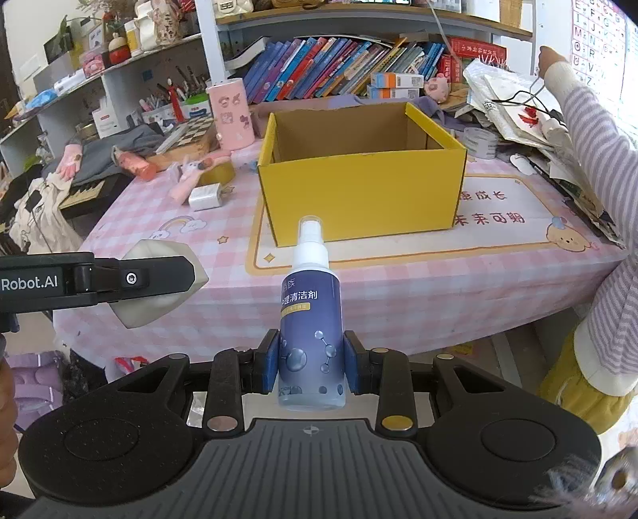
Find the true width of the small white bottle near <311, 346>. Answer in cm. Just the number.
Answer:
2.6
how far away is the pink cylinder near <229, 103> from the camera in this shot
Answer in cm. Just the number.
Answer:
54.4
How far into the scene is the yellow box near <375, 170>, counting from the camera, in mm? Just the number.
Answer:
297
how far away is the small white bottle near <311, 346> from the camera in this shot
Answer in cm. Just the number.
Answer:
11.7
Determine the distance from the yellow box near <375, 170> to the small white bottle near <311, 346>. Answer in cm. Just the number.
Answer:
23.4
